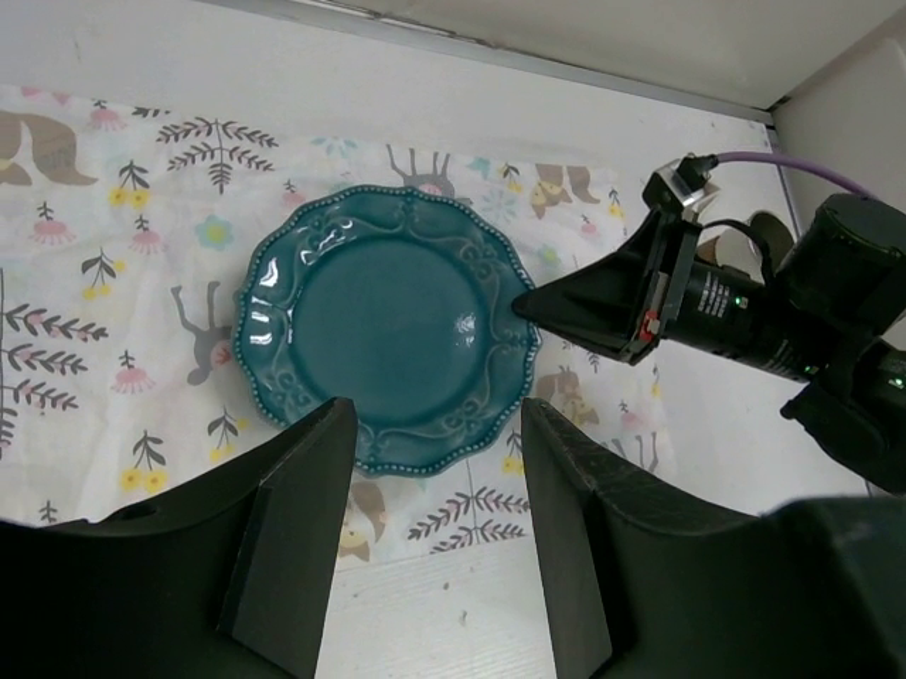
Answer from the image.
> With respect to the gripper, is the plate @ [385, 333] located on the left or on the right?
left
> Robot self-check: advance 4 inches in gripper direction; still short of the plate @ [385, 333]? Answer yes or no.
yes
